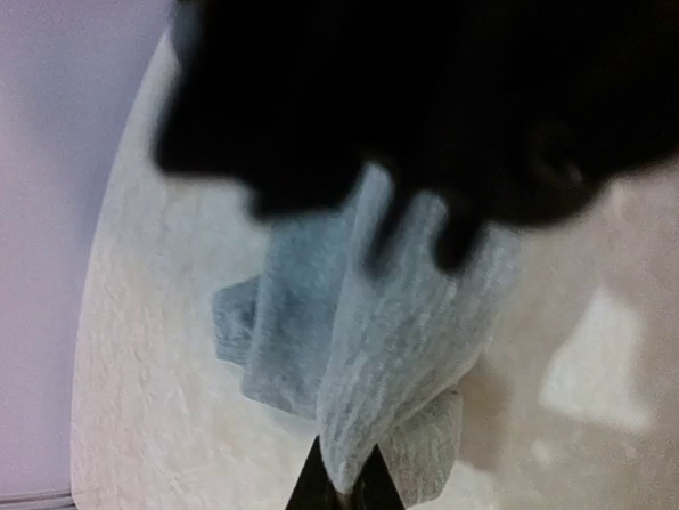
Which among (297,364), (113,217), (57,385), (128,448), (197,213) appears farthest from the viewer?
(57,385)

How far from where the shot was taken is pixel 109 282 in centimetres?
39.9

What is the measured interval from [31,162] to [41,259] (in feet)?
0.429

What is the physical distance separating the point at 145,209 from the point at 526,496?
1.298 ft

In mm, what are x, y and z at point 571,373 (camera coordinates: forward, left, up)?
(136, -96, -50)

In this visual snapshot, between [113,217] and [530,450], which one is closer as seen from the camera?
[530,450]

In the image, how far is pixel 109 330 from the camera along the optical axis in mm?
388

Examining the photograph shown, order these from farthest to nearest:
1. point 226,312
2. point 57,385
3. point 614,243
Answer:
point 57,385, point 226,312, point 614,243

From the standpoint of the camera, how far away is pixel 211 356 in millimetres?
268

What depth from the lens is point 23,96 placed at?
34.1cm

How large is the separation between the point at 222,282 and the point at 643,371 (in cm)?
25.7

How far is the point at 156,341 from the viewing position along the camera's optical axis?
1.045ft

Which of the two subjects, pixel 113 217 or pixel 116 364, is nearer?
pixel 116 364

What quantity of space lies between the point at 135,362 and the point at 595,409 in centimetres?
37.8

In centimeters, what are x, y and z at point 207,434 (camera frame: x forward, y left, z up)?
(26.3, 10.0, -13.6)

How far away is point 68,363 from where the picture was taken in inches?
18.71

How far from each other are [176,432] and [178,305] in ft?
0.363

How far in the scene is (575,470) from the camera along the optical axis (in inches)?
4.98

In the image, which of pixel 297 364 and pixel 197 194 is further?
pixel 197 194

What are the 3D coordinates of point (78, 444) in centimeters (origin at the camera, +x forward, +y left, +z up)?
(44.5, 39.4, -28.5)

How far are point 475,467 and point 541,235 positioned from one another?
0.356 feet

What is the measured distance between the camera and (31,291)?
0.414 m

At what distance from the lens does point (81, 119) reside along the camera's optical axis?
1.353 ft
